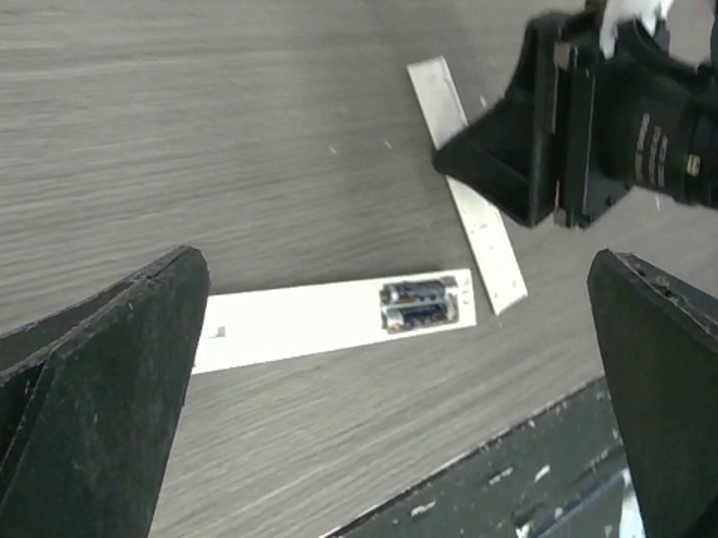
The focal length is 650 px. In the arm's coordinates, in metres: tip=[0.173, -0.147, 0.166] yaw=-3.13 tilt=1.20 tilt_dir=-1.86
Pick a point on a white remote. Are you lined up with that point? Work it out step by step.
White remote: at (296, 325)
Going straight down, the gripper lands at: (184, 290)
Error right in the image ≈ 0.042 m
Error up in the image ≈ -0.013 m
Image right, in the arm's axes = (cos(yaw), sin(yaw)) = (cos(-3.13), sin(-3.13)) = (-1.000, -0.012)
Image up, in the arm's axes = (-sin(yaw), cos(yaw)) = (0.012, -1.000)
Move = error right × image right + error up × image up = 0.042 × (-1.000, -0.012) + (-0.013) × (0.012, -1.000) = (-0.042, 0.012) m
Goal = tip + move = (0.173, -0.147) + (-0.042, 0.012) = (0.131, -0.135) m
Distance to move = √((-0.042)² + 0.012²) = 0.044 m
Lined up (within 0.02 m)? 0.044 ≥ 0.02, so no
